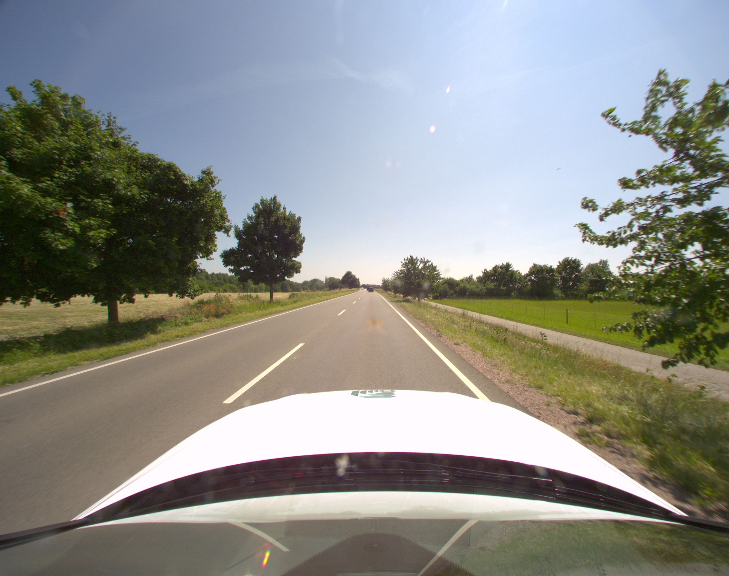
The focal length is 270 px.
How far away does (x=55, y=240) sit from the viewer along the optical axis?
640 centimetres

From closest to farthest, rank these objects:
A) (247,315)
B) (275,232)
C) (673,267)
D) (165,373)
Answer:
(673,267), (165,373), (247,315), (275,232)

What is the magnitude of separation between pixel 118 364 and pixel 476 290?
5495cm

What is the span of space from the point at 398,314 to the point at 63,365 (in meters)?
12.4

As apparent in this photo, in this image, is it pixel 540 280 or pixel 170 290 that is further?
pixel 540 280

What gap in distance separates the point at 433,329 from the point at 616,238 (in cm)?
678

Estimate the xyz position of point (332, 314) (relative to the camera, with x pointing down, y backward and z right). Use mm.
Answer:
(1619, -15808, -2175)

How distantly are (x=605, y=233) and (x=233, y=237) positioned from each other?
962 inches

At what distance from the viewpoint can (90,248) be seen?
7380 mm

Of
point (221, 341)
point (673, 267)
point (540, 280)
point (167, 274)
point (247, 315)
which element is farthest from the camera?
point (540, 280)

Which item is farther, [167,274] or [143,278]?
[167,274]

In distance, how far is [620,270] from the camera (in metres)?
5.10

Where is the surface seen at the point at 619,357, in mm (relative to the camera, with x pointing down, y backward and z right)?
(2244, -8713, 7978)

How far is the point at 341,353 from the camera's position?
636 cm

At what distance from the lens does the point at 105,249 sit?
8669mm

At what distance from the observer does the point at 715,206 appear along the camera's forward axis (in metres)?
3.05

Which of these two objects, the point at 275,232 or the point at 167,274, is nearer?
the point at 167,274

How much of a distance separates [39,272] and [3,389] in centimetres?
501

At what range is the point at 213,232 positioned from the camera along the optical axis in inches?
404

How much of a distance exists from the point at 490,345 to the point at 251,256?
23849 millimetres

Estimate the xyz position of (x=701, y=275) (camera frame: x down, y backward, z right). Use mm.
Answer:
(-145, -3657, 4449)

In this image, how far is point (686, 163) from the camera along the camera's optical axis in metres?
3.29

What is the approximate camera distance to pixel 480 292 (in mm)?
53866
